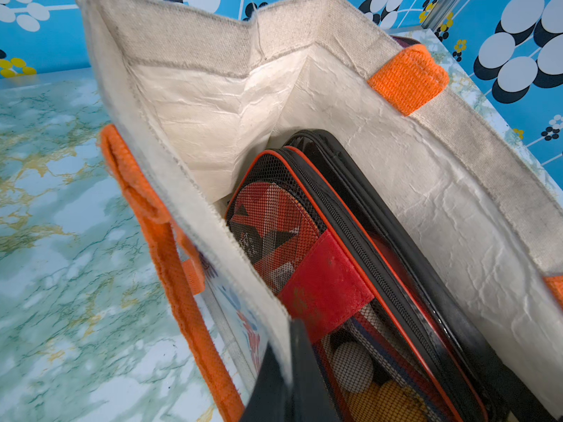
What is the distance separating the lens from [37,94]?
31.6 centimetres

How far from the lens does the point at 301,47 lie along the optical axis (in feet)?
0.524

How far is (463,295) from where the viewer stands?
0.191 meters

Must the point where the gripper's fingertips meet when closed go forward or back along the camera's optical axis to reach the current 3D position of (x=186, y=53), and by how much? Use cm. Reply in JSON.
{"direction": "forward", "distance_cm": 2.0}

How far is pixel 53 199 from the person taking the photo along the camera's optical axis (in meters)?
0.284

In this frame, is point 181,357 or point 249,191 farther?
point 181,357

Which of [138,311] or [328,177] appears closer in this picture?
[328,177]

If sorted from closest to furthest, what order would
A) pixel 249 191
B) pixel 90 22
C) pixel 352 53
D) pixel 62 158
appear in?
pixel 90 22 → pixel 352 53 → pixel 249 191 → pixel 62 158

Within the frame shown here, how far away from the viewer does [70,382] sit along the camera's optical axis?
24.0 centimetres

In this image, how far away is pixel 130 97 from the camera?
0.087 meters

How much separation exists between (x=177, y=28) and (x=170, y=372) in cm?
29.8

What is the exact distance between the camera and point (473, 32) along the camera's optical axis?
64.2 centimetres

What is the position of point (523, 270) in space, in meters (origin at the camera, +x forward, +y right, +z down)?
(0.159, 0.162, 0.037)

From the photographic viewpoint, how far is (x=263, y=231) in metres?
0.241

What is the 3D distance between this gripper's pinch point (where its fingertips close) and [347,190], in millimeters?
135

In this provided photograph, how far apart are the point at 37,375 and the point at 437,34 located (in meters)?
1.094

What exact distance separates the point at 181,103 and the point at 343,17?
0.114 m

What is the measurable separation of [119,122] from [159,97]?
0.172 ft

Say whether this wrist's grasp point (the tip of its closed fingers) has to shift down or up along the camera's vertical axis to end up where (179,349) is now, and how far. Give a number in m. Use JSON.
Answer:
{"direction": "down", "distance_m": 0.099}

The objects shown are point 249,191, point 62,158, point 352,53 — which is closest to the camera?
point 352,53

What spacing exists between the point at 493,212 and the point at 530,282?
48 millimetres

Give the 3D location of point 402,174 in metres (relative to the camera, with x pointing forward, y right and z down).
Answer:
(0.195, 0.101, -0.028)

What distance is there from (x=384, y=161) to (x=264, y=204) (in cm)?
11.2

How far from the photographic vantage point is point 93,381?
0.245m

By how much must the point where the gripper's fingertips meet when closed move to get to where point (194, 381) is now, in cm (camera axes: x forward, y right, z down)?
(16.9, -9.6, 12.8)

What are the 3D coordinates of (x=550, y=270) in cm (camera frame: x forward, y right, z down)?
(15.0, 16.9, 3.5)
